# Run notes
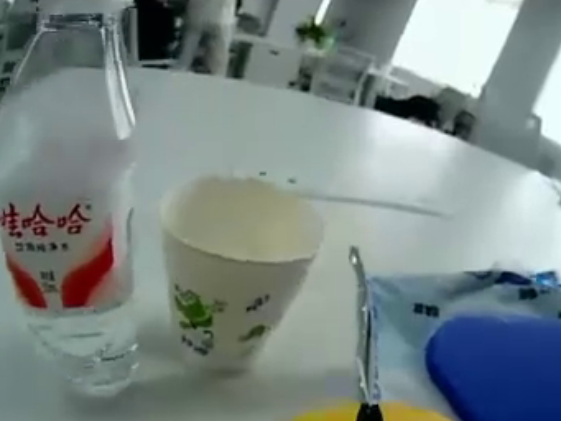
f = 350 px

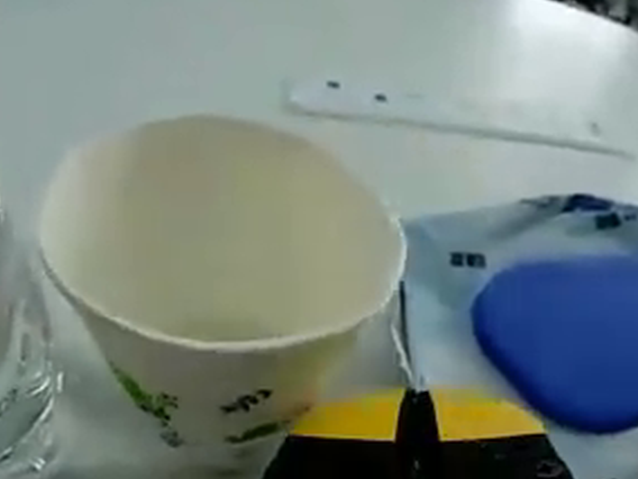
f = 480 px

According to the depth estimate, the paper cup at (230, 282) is 13.0 centimeters from the camera.
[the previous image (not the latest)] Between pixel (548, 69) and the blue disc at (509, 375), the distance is 301.9 centimeters.
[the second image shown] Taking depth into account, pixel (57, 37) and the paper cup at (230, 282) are 31.6 centimeters apart.
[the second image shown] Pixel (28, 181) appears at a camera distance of 20.2 centimeters.
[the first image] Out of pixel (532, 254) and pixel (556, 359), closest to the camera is pixel (556, 359).
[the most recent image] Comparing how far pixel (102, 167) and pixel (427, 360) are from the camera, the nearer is pixel (102, 167).
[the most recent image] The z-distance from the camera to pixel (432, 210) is 23.6 centimeters.
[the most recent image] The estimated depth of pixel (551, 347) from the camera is 15.6 centimeters.
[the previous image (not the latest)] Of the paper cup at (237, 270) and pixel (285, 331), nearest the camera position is the paper cup at (237, 270).
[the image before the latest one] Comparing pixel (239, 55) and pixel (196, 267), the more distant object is pixel (239, 55).
